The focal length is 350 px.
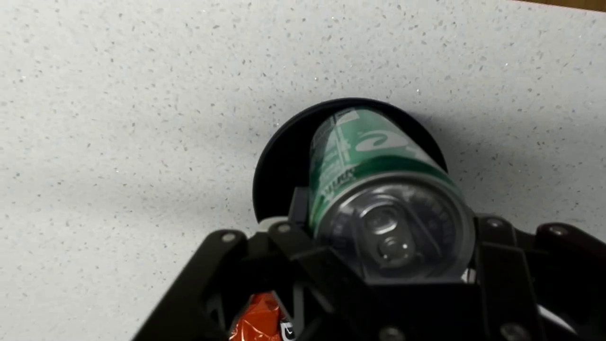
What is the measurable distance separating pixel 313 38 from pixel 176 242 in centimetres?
20.1

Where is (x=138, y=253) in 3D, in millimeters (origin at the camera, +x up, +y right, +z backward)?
(-76, -146, -300)

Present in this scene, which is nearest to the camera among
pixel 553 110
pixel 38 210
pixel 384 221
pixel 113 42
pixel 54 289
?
pixel 384 221

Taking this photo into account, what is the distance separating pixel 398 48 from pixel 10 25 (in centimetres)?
26.5

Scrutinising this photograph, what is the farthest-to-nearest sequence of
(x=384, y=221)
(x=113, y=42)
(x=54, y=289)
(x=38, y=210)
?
(x=54, y=289)
(x=38, y=210)
(x=113, y=42)
(x=384, y=221)

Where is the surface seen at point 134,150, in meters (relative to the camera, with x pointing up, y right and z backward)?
(0.013, -0.133, -0.267)

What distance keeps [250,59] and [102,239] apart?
7.82 inches

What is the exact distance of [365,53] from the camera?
0.803ft

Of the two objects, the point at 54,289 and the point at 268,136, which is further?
the point at 54,289

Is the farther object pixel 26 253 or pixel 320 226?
pixel 26 253

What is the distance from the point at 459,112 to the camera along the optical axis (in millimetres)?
261

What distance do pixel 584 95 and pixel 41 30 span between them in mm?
391

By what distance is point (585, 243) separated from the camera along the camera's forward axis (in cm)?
10.9

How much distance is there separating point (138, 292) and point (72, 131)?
6.05 inches

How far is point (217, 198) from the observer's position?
0.929ft

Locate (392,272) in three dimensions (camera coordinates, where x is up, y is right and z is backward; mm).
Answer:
(-41, 33, -133)

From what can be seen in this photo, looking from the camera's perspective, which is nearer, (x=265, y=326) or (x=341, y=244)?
(x=341, y=244)

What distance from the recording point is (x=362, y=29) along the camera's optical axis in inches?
9.41

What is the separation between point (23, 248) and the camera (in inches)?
11.64

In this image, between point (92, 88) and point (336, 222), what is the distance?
0.718 ft

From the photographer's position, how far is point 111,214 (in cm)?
28.6

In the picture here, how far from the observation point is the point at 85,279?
309 millimetres

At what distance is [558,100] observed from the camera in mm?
260
